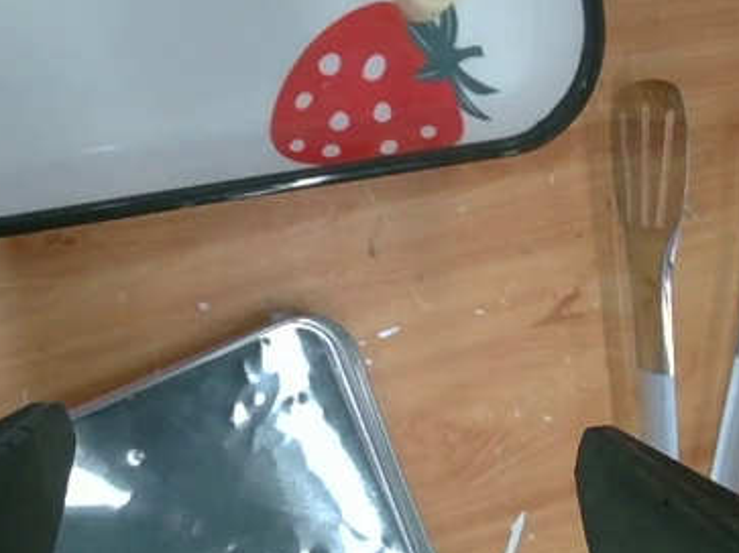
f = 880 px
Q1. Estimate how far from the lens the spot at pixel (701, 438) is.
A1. 38.5 cm

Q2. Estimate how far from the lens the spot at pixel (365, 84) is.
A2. 31.7 cm

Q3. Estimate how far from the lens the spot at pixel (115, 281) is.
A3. 29.5 cm

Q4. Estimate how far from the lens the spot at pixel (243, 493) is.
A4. 31.3 cm

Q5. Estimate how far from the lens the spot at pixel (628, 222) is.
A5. 36.3 cm

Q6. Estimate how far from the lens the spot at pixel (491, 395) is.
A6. 34.8 cm

